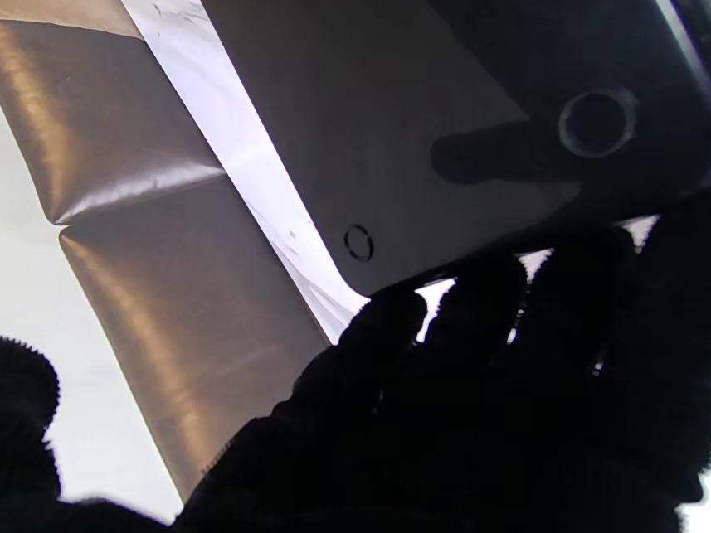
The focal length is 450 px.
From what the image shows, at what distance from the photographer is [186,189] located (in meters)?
0.47

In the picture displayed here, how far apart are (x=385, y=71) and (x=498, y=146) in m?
0.04

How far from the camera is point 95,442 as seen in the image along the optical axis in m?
0.34

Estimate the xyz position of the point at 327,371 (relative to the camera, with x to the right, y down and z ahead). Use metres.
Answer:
(-0.008, 0.030, 0.127)

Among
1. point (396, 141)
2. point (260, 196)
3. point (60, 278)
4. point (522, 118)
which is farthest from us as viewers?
point (260, 196)

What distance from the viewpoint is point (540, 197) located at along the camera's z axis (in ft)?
0.35

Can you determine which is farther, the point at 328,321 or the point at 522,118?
the point at 328,321

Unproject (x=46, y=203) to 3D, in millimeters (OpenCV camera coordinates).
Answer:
(-287, -59, 397)

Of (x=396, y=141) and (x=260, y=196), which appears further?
(x=260, y=196)

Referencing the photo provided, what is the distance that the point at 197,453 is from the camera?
14.40 inches

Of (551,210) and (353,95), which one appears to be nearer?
(551,210)

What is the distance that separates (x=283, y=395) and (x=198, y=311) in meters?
0.11

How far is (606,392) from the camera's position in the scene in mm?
91

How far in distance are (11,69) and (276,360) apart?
0.41m

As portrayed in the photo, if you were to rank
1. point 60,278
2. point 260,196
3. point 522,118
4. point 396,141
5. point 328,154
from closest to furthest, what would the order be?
1. point 522,118
2. point 396,141
3. point 328,154
4. point 60,278
5. point 260,196

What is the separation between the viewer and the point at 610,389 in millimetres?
91

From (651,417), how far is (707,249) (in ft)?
0.11

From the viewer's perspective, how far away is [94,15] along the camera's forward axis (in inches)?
20.58

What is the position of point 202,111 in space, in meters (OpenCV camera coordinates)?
(-0.163, -0.164, 0.474)

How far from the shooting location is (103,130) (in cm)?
45.7

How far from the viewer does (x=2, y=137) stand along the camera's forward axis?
1.342 feet

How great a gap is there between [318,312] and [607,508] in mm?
373

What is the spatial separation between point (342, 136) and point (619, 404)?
10.3cm
